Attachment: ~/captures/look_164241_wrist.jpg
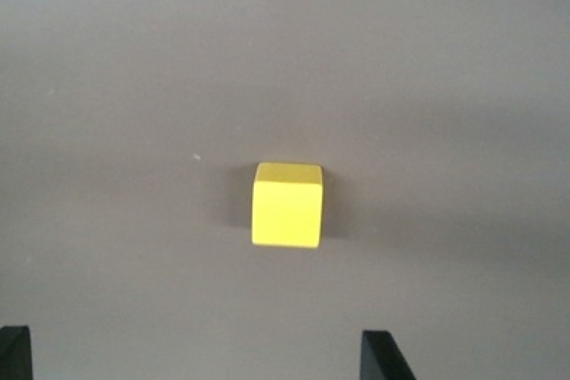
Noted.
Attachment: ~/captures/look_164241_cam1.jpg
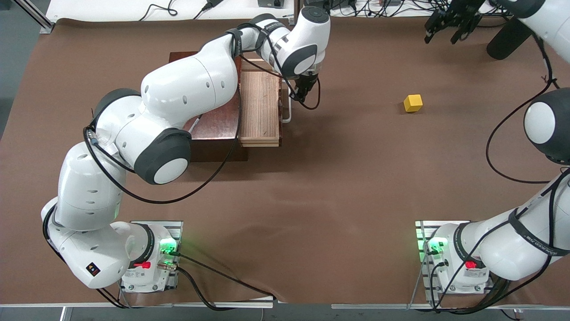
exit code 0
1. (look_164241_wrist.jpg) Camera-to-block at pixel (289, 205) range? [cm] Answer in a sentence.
I'd say 40 centimeters.
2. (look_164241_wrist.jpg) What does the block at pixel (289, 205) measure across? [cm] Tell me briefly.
5 centimeters
